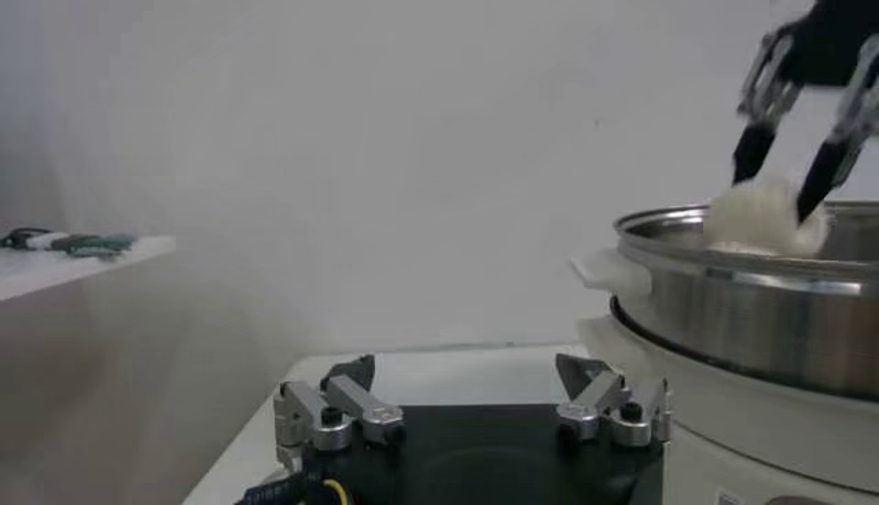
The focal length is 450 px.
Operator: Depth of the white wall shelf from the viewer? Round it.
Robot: 41 cm
